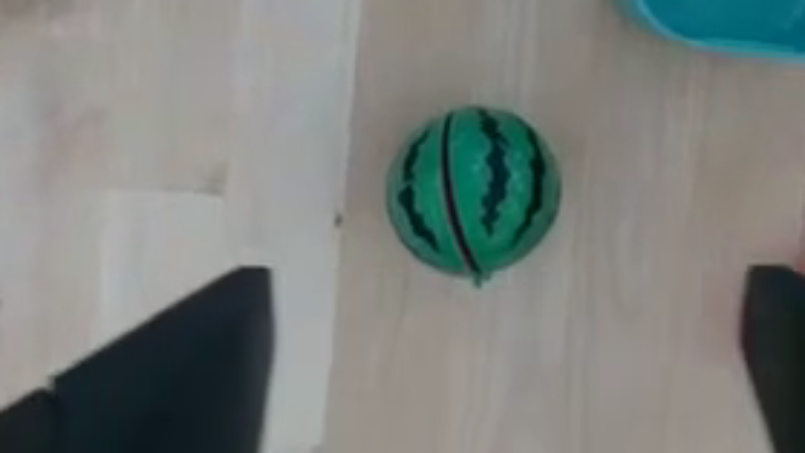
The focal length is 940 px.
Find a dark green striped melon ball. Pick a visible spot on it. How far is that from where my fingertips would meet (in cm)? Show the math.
Where the fingertips would meet: pixel (518, 316), depth ≈ 11.0 cm
Dark green striped melon ball: pixel (471, 183), depth ≈ 32.0 cm
Ahead = object depth - fingertip depth = 32.0 - 11.0 = 21.0 cm
Right of the fingertips ≈ 0.4 cm
Down from the fingertips ≈ -0.9 cm
Distance = √(ahead² + right² + down²) = √(21.0² + 0.4² + (-0.9)²) = 21.0 cm
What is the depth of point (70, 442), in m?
0.066
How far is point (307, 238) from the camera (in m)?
0.373
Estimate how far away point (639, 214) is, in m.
0.381
